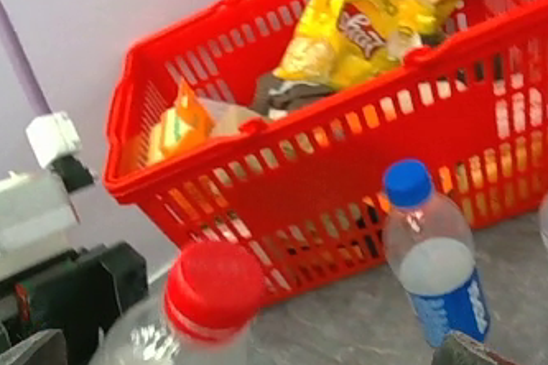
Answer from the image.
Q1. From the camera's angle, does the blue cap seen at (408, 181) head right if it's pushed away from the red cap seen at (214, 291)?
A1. Yes.

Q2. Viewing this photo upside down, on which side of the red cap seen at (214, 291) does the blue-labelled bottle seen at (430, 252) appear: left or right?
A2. Left.

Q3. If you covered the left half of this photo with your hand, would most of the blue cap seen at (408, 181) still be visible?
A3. Yes.

